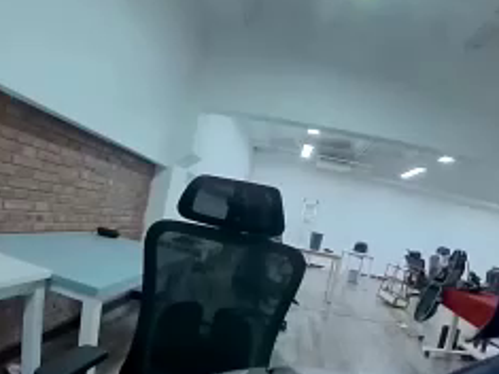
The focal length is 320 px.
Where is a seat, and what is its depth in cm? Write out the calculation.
Pixel: (217, 290)
Endpoints: (143, 282), (287, 309)
Span in the image = sqrt((287 - 143)^2 + (309 - 282)^2) = 147 px
Physical span: about 44.4 cm
Distance from the camera = focal length * physical span / span in the image = 320 * 44.4 / 147 = 96.7 cm
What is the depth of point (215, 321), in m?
0.90
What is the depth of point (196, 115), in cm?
311.2
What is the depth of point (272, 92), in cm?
307.6
